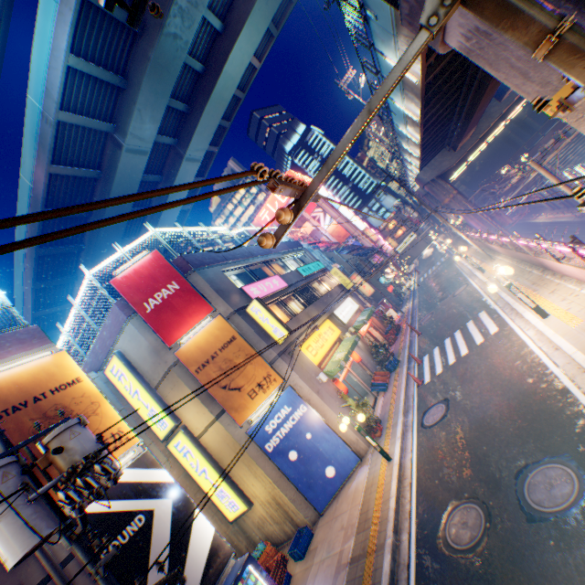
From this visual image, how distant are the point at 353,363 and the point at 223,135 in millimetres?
24301

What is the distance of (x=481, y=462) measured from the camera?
7.70m

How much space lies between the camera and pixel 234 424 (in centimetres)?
1254

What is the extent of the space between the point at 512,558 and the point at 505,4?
808 cm

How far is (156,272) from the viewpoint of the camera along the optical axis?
557 inches

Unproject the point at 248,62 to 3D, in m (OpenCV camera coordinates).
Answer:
(-3.39, -17.57, 22.36)

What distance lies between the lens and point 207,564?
865 centimetres

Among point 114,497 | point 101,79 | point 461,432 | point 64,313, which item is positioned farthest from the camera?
point 64,313

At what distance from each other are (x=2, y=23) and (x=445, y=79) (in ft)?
71.7

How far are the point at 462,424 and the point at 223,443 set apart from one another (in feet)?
30.7

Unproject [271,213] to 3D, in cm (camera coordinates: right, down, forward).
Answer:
(-478, -1760, 6512)

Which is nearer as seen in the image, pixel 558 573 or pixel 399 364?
pixel 558 573

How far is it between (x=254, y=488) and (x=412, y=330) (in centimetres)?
1653

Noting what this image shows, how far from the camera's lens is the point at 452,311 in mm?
19266

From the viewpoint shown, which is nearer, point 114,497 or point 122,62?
point 114,497

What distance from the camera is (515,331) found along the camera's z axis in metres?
11.3

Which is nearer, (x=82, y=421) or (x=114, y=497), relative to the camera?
(x=82, y=421)

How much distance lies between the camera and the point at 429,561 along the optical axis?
6.69 metres

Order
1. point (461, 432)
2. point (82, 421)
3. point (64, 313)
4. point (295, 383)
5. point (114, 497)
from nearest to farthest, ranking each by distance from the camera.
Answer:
point (82, 421) → point (114, 497) → point (461, 432) → point (295, 383) → point (64, 313)

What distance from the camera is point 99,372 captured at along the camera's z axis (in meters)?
14.5

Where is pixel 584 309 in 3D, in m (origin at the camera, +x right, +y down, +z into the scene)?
(8.71, 0.50, 8.73)

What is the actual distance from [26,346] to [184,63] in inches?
810

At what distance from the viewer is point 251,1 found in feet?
64.0
